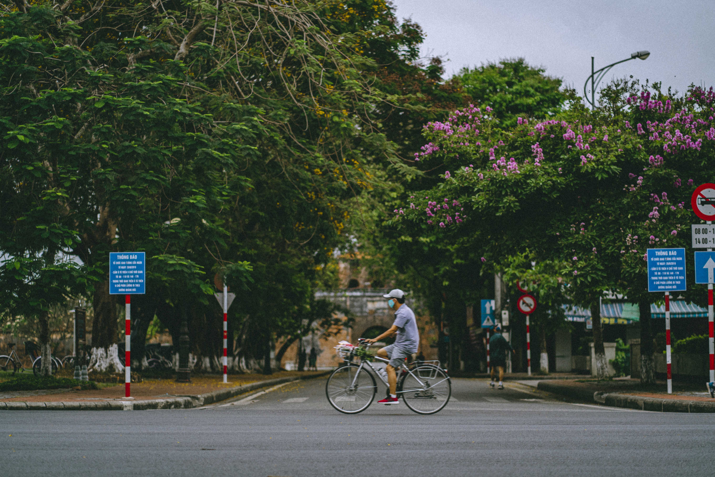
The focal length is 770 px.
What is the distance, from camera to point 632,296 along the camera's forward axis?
15.5 m

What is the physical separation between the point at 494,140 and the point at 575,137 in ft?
6.82

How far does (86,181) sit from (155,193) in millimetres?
1425

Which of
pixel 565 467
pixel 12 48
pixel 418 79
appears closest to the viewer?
pixel 565 467

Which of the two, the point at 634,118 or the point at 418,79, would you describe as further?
the point at 418,79

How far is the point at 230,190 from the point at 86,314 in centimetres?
1675

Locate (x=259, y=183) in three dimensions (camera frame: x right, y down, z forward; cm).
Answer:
(-254, -142, 2009)

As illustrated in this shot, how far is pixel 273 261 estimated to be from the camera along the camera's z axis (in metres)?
27.5

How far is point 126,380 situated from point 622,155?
10.4 meters

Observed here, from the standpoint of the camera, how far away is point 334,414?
37.7 ft

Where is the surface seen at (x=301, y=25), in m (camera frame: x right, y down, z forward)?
(-1.23, -4.66, 16.86)

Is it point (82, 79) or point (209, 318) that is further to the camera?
point (209, 318)

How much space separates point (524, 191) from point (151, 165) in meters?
7.34

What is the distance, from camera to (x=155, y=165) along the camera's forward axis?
14523 millimetres

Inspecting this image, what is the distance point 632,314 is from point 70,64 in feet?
82.9

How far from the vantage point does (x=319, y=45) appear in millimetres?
17875

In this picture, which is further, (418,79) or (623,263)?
(418,79)

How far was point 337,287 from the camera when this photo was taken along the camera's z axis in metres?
45.6

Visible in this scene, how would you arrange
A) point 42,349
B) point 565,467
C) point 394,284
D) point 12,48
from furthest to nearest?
point 394,284, point 42,349, point 12,48, point 565,467

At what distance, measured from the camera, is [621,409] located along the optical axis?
43.1 ft

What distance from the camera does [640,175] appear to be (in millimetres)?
15305

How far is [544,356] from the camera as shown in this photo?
30.7 m

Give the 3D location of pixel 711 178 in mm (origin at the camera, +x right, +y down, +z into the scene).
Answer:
(7021, -1179, 15258)
